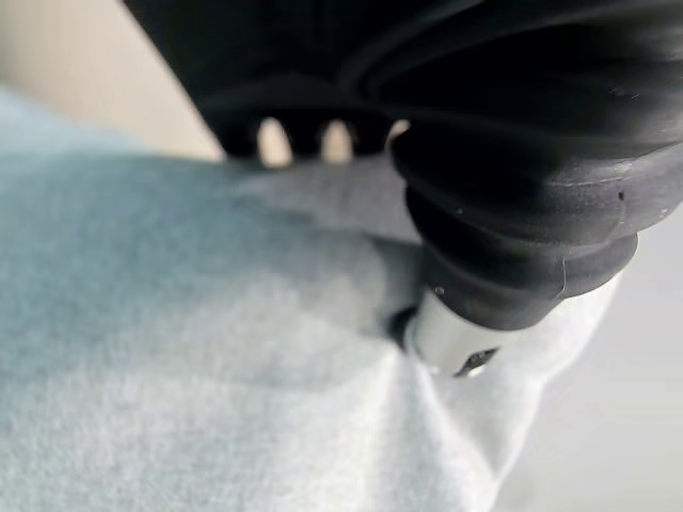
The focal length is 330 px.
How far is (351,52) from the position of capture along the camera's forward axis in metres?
0.064

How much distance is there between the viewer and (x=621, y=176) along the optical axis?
5.8 cm

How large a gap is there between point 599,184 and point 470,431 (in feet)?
0.277

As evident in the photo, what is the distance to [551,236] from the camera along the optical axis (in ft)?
0.189

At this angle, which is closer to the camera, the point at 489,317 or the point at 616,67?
the point at 616,67

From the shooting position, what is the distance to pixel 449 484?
0.340ft

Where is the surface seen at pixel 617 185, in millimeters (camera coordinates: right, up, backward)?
(47, 16, -58)

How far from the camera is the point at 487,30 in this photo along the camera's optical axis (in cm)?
5.0

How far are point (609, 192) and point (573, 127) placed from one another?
15 millimetres

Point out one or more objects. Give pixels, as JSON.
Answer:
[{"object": "grey cushion", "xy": [192, 352]}]

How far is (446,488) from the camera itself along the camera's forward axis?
0.103 m

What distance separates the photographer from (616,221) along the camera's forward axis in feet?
0.192

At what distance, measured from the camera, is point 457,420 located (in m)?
0.106

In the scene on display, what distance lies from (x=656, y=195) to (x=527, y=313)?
3.0 centimetres

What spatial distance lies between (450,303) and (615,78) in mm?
45

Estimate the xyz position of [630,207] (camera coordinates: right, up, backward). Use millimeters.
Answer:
(49, 12, -59)
